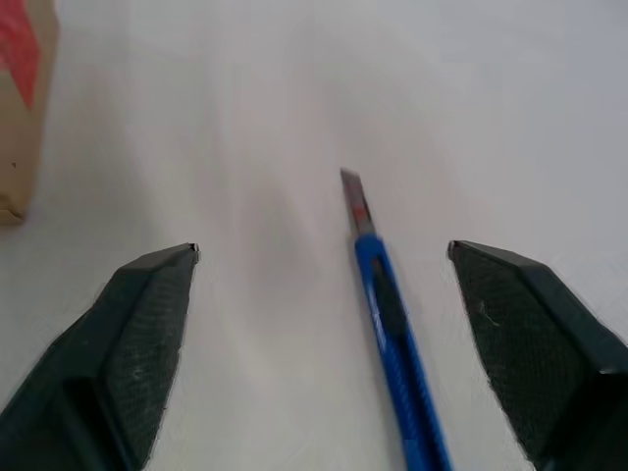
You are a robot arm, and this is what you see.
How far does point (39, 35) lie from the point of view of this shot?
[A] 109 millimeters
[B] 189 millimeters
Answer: B
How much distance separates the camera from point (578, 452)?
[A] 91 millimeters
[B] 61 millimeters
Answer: B
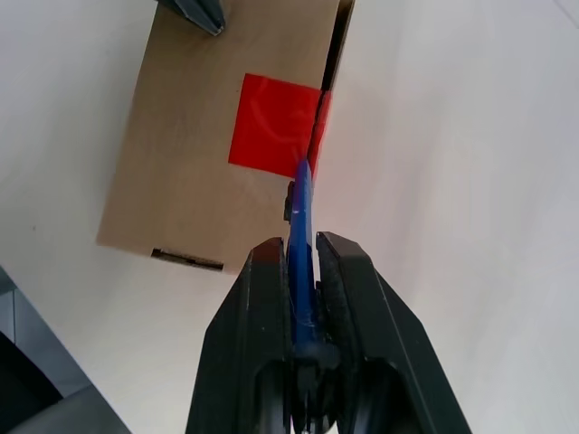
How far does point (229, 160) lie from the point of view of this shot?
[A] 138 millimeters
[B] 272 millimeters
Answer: A
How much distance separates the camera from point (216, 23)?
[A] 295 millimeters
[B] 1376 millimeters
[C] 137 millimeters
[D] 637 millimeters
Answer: C
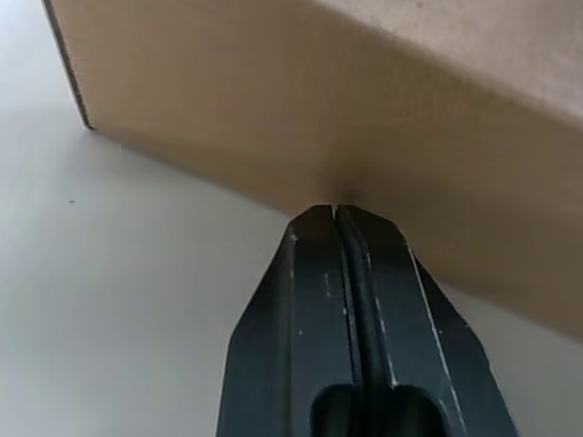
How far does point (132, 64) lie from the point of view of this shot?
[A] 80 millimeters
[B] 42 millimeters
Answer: A
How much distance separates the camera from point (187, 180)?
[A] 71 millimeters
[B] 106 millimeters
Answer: B
